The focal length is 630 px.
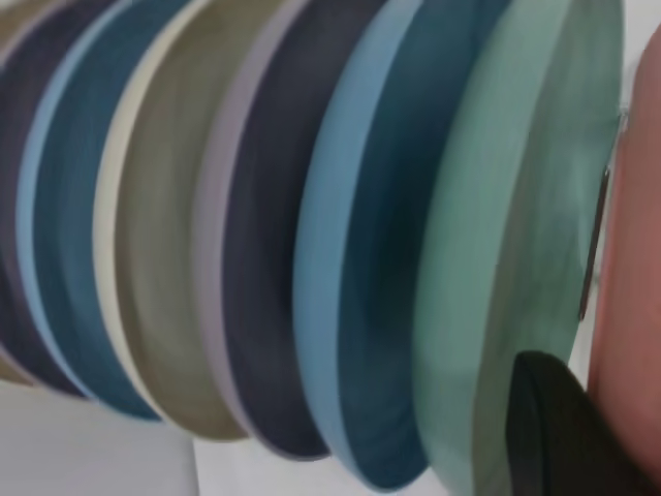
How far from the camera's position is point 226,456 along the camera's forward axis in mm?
486

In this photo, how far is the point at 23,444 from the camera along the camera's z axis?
437 mm

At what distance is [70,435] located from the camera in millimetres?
472

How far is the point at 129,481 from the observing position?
0.508 metres

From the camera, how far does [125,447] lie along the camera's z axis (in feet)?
1.686

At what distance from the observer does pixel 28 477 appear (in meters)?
0.435

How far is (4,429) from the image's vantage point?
43.2cm

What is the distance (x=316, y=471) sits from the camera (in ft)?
1.477

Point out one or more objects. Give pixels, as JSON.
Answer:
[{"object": "pink plate", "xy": [635, 259]}, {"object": "teal-green plate", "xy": [516, 259]}]
